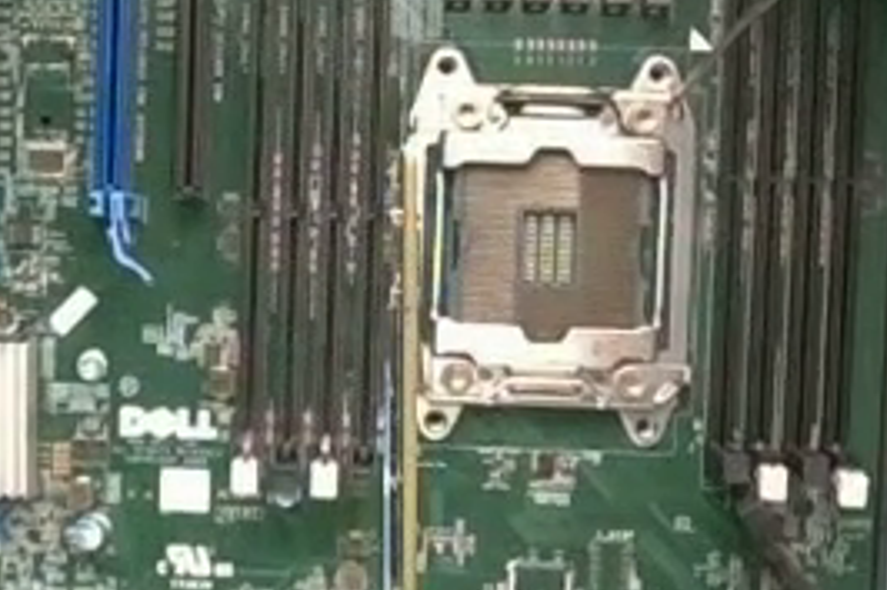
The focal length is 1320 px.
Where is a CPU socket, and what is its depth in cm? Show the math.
Location: (558, 208)
Edges: (544, 408), (554, 88)
Apparent size = √((554 - 544)² + (408 - 88)²) = 320 px
True size ≈ 8.5 cm
Distance from the camera = focal length · true size / apparent size = 1320 · 8.5 / 320 = 35.1 cm
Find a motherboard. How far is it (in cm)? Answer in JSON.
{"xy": [351, 298], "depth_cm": 35.1}
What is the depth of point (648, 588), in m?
0.35
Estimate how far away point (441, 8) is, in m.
0.35
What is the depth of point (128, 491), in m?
0.36
